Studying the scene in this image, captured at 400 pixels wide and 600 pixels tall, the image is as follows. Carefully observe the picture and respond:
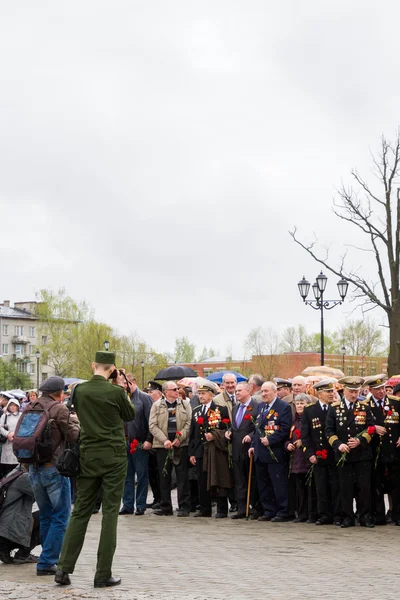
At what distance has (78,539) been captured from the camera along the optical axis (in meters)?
9.46

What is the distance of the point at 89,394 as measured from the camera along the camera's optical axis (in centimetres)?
951

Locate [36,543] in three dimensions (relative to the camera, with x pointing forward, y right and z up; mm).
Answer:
(10992, -1851, -2757)

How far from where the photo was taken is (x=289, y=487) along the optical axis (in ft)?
50.4

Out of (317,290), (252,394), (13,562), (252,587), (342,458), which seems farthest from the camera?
(317,290)

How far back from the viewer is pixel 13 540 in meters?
10.7

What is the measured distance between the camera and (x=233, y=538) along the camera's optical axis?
13.0 metres

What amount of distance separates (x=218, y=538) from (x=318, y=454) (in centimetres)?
236

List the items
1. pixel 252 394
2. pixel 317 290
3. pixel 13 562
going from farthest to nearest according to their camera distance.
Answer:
pixel 317 290 → pixel 252 394 → pixel 13 562

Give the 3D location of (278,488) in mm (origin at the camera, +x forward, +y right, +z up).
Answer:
(15117, 1222, -2936)

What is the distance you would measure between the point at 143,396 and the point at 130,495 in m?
1.69

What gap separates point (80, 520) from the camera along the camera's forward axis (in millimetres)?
9438

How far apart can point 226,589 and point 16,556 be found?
306 centimetres

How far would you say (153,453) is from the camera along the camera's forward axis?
16.8 meters

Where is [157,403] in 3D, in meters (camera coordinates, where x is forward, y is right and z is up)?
(16.14, -0.71, -1.72)

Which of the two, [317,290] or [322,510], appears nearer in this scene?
[322,510]

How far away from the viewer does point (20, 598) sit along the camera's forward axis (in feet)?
28.7

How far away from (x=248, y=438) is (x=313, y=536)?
257 centimetres

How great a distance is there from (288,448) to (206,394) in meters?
1.66

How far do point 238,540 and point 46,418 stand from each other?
387 centimetres

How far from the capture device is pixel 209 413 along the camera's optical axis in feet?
51.6

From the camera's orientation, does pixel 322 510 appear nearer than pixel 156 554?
No

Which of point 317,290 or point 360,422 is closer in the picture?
point 360,422
